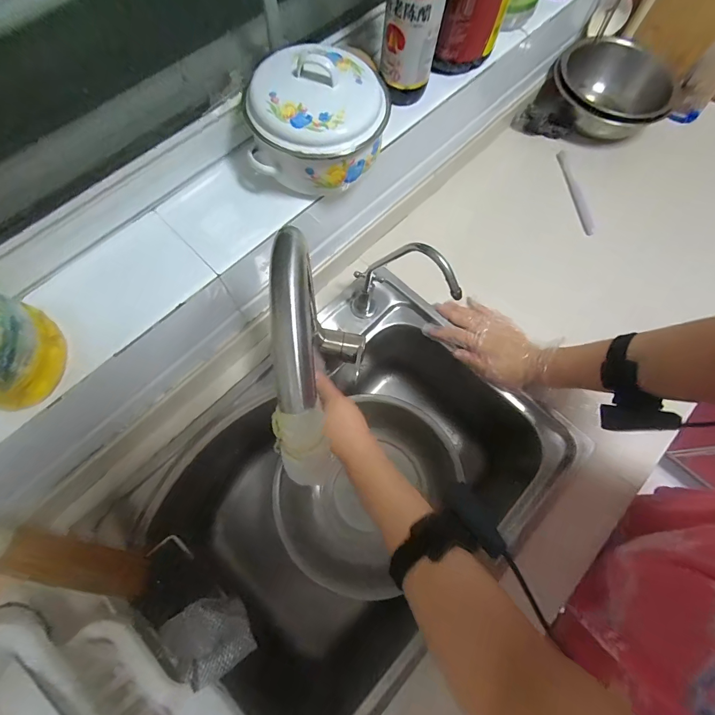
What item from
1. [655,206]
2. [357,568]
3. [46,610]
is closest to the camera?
[46,610]

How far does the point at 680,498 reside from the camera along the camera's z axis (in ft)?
1.676

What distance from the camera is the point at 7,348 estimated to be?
30.9cm

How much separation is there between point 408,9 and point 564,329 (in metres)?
0.867

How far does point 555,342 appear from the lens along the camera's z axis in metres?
1.006

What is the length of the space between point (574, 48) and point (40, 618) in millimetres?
1265

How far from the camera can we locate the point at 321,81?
383 mm

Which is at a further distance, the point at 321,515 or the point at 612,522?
the point at 321,515

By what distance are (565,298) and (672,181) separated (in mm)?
342

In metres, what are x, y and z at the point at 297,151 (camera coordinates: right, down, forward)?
(-0.062, -0.212, 0.378)

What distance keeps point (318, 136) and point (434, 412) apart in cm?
54.2

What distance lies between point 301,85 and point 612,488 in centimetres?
62.8

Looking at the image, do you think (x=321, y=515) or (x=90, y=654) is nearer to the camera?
(x=90, y=654)

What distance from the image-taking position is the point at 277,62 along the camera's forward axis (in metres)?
0.403

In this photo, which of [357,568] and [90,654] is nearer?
[90,654]

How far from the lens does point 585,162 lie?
0.828 m

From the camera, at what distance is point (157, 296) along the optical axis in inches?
17.91

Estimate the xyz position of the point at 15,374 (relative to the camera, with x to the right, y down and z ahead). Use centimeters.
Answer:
(-30.3, 1.5, 32.4)

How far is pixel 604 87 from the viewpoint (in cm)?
77.3

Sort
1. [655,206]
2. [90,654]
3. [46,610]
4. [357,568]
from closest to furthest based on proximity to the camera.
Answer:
[90,654] → [46,610] → [357,568] → [655,206]

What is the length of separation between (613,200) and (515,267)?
0.254 m

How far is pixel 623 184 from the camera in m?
0.869

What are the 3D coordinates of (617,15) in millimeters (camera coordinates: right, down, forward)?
(508, -666, 715)
